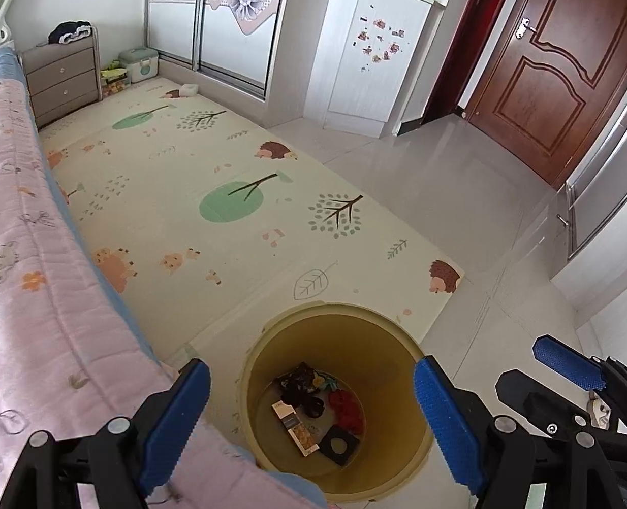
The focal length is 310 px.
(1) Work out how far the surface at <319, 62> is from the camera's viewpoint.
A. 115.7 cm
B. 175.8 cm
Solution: A
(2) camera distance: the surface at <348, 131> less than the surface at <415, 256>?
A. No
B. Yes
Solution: A
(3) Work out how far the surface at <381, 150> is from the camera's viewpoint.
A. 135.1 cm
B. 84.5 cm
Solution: A
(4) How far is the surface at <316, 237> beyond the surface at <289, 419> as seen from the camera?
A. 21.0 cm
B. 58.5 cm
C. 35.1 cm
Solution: C
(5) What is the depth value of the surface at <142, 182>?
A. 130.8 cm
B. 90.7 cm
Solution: B
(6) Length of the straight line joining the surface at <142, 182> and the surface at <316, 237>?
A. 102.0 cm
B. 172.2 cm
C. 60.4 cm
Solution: C
